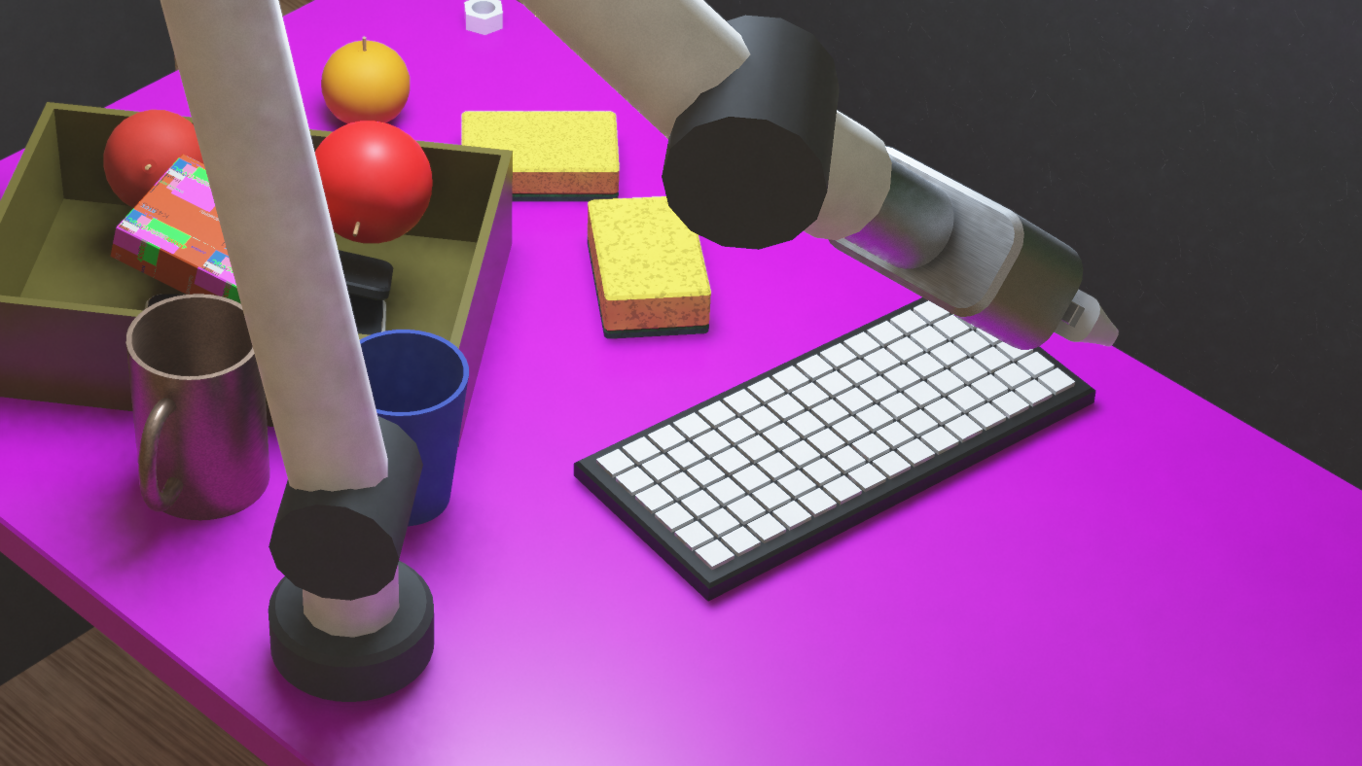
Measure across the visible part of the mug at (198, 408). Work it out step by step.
Actual size ~ 13.1 cm
Edges: (188, 294), (209, 519)
Apparent size = sqrt((209 - 188)**2 + (519 - 294)**2) = 226 px
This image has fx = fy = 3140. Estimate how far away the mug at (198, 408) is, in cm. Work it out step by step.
Distance from the camera = focal length * actual size / apparent size = 3140 * 13.1 / 226 = 182.0 cm
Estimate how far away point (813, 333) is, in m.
1.972
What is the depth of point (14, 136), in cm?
253.6
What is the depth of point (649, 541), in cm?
181.4
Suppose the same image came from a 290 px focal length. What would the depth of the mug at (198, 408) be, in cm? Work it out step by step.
Distance from the camera = focal length * actual size / apparent size = 290 * 13.1 / 226 = 16.8 cm
